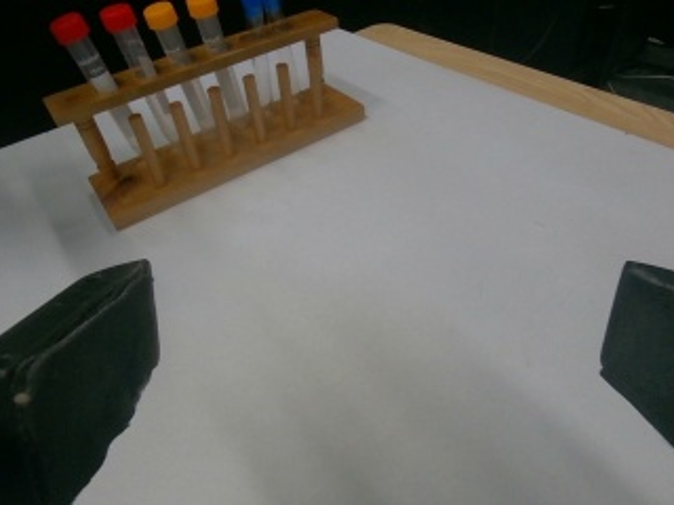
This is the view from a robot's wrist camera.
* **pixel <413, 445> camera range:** 21.5 cm
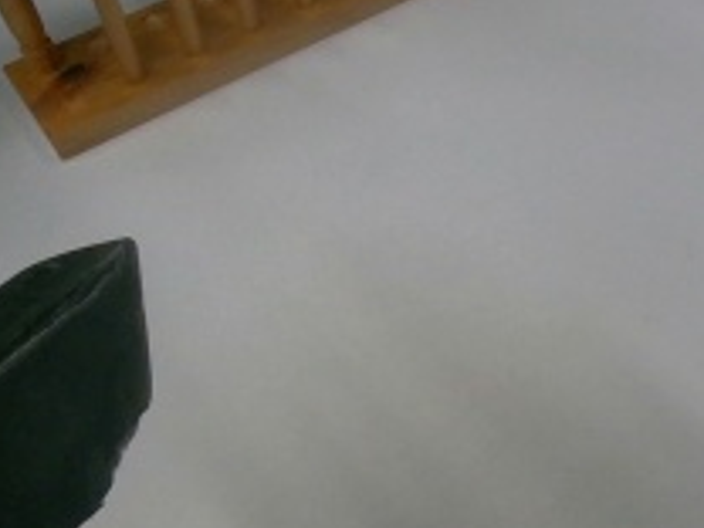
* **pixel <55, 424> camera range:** 7.3 cm
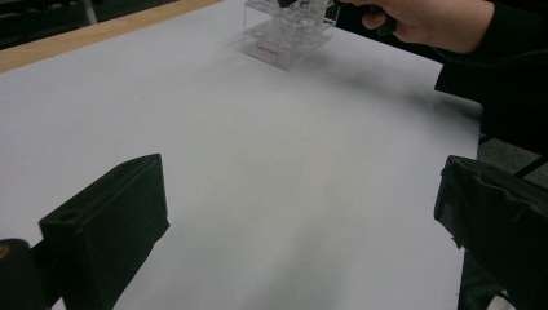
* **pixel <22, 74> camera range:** 32.5 cm
